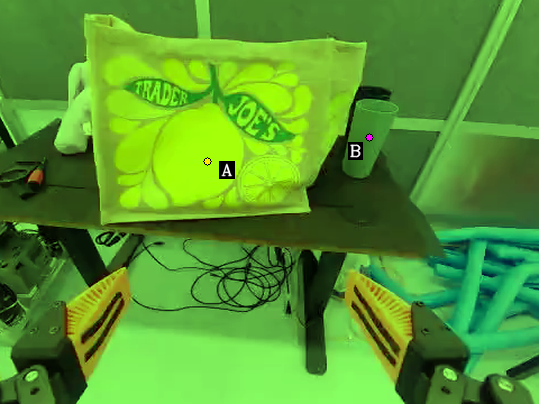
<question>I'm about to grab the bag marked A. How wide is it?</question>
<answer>16.8 inches.</answer>
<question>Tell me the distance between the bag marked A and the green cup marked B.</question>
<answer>15.5 inches.</answer>
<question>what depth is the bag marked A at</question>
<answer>20.3 inches.</answer>
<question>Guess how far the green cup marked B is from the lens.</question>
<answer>24.8 inches.</answer>
